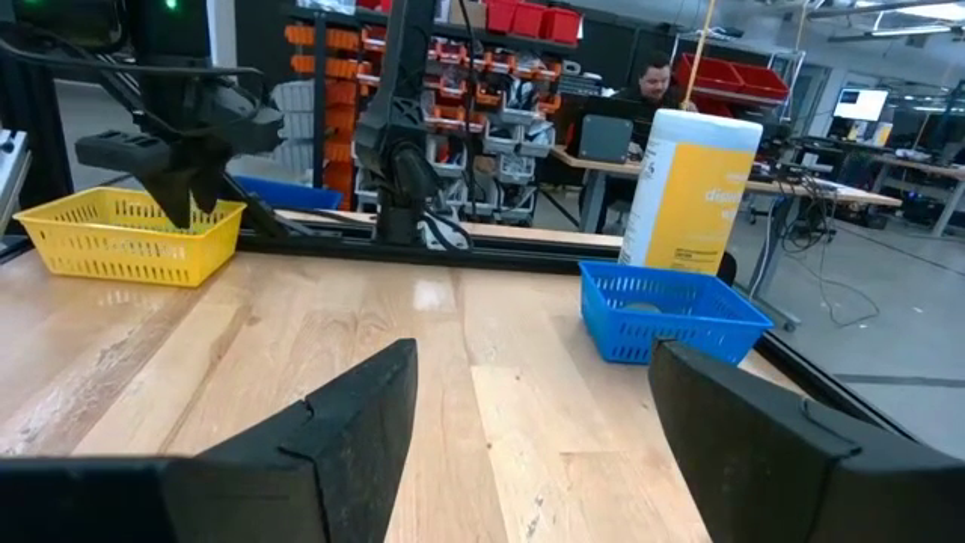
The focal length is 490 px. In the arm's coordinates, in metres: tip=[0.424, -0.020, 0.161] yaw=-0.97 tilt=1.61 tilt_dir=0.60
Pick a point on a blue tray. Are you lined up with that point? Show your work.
Blue tray: pixel (621, 284)
Going straight down, the gripper lands: below the image
Gap right in the image: about 0.147 m
Gap up in the image: about 0.381 m
Image right, in the arm's axes = (cos(yaw), sin(yaw)) = (cos(-0.97), sin(-0.97)) = (0.565, -0.825)
Image up, in the arm's axes = (-sin(yaw), cos(yaw)) = (0.825, 0.565)
Move = gap right * image right + gap up * image up = 0.147 * (0.565, -0.825) + 0.381 * (0.825, 0.565) = (0.397, 0.094) m
Goal = tip + move = (0.424, -0.020) + (0.397, 0.094) = (0.821, 0.074) m
Distance to move = sqrt(0.397^2 + 0.094^2) = 0.408 m
Lined up (within 0.02 m)? 0.408 >= 0.02, so no
